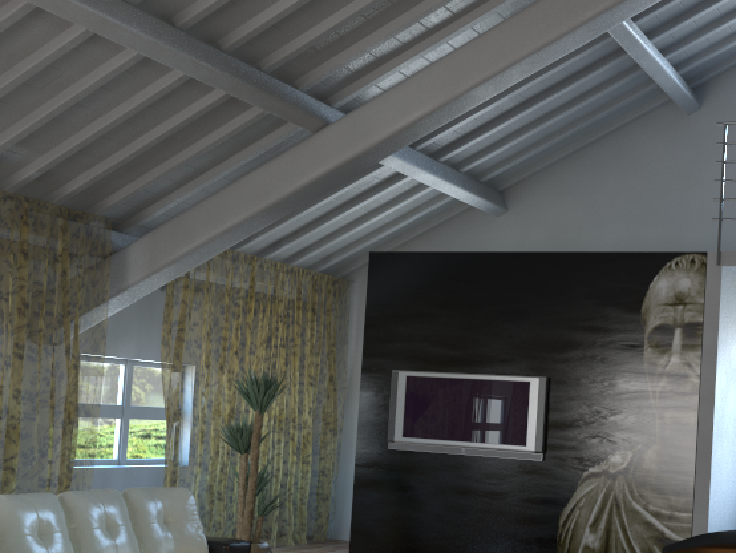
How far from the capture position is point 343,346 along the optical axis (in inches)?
742

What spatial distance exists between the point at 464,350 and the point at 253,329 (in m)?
8.39

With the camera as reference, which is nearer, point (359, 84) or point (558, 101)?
point (359, 84)

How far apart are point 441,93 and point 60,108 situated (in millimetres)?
2387

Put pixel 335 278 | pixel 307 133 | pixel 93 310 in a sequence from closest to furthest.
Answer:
pixel 307 133
pixel 93 310
pixel 335 278

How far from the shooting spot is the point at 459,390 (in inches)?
364

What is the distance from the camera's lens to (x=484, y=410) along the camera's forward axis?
9.11m

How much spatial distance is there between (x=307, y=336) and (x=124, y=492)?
1544 centimetres

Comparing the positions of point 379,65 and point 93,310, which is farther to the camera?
point 93,310

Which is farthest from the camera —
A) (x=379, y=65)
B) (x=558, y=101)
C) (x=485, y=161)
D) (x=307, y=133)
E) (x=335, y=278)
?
(x=335, y=278)

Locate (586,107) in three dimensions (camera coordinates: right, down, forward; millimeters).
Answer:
(1883, -1459, 10146)

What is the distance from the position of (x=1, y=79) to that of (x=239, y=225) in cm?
207

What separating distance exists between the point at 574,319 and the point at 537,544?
1739 millimetres

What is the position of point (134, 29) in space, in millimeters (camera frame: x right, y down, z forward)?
(-1242, -1318, 6616)

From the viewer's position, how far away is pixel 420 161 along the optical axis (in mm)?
9602

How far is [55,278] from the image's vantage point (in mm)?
13452

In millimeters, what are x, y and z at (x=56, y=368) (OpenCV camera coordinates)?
(-3268, 987, 12771)

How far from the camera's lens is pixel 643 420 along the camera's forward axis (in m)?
8.52

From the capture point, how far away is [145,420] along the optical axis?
1073 cm

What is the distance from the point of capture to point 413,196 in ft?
34.6

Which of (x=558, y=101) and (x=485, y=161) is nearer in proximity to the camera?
(x=558, y=101)

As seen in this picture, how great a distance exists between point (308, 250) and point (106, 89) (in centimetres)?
374

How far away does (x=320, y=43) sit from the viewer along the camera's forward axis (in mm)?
7832
